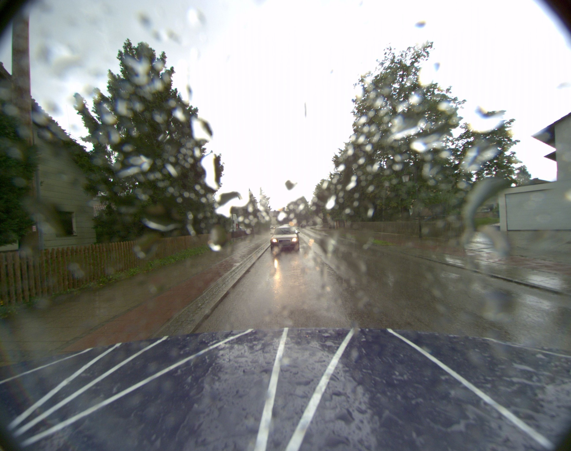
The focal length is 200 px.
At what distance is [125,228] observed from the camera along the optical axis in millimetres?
11019

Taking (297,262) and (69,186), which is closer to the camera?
(297,262)

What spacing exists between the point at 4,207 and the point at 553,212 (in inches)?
807

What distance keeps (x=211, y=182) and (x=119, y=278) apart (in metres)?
5.80

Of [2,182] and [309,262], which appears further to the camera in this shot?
[309,262]

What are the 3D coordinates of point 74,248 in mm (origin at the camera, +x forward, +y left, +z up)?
(9560, 10118, -972)

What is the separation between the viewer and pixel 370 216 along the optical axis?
2264 cm

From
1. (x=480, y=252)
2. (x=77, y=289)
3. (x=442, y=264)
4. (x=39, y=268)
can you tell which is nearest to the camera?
(x=39, y=268)

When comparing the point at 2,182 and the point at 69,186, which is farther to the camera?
the point at 69,186

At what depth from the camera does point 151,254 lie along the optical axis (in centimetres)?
744

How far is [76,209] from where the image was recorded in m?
9.69

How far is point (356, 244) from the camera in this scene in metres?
13.8

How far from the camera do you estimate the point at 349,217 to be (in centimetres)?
2753

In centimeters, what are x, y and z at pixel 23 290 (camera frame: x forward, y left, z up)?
(379, 497, -119)

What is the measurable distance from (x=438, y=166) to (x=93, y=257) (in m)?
21.5

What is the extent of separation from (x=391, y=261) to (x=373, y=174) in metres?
11.3

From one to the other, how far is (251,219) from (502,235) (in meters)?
35.5

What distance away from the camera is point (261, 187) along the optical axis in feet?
174

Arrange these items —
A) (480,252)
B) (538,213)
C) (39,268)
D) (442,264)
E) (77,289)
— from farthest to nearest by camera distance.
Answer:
(538,213)
(480,252)
(442,264)
(77,289)
(39,268)

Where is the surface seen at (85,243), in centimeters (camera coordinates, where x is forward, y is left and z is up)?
(1005, 1010, -76)

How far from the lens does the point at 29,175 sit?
158 inches

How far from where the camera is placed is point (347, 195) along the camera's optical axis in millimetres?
23910

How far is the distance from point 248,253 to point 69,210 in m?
8.55
